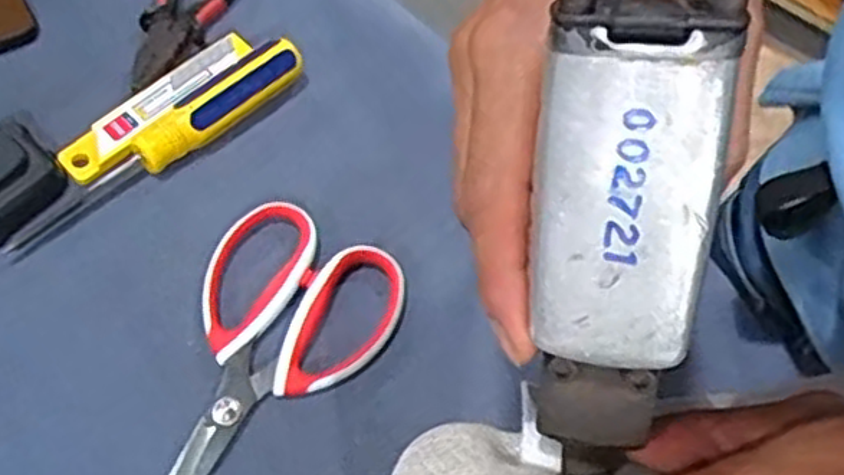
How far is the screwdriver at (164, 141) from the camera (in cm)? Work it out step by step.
Opposite edges: (5, 247), (300, 52)
Physical size parallel to the image plane ≈ 19.9 cm
Size in the image = √((300 - 5)² + (247 - 52)²) = 354 px
Focal length ≈ 880 px
Distance = focal length × physical size / size in the image = 880 × 19.9 / 354 = 49.5 cm
